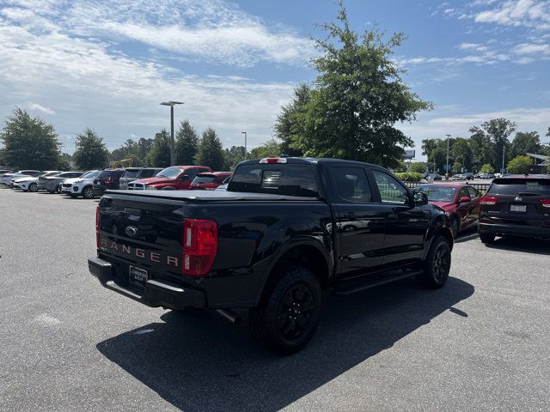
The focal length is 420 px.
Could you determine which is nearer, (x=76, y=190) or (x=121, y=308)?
(x=121, y=308)

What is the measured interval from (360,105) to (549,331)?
11939 mm

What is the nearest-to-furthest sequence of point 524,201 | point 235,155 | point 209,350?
1. point 209,350
2. point 524,201
3. point 235,155

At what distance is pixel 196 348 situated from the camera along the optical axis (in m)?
4.09

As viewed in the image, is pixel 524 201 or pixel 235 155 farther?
pixel 235 155

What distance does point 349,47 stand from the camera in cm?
1638

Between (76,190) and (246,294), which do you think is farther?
(76,190)

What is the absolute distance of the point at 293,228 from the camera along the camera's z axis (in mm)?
3965

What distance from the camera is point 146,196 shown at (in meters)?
3.91

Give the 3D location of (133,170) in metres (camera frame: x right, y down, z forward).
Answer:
(-7.80, -1.97, 23.41)

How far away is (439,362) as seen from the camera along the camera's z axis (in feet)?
12.7

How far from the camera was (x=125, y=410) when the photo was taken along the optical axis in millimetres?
3010

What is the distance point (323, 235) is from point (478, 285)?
360cm

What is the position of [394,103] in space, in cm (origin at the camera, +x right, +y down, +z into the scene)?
(427, -366, 1511)

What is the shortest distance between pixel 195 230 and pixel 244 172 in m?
2.29

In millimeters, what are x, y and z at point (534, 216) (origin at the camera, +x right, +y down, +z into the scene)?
(5713, 236, 9328)

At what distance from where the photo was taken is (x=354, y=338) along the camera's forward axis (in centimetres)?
440

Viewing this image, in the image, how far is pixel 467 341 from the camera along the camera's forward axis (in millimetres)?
4367

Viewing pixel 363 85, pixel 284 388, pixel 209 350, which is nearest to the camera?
pixel 284 388

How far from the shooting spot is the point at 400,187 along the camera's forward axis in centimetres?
573

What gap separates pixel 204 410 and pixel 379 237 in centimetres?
295

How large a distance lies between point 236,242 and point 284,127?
91.5 ft

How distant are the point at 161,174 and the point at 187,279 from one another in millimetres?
15824
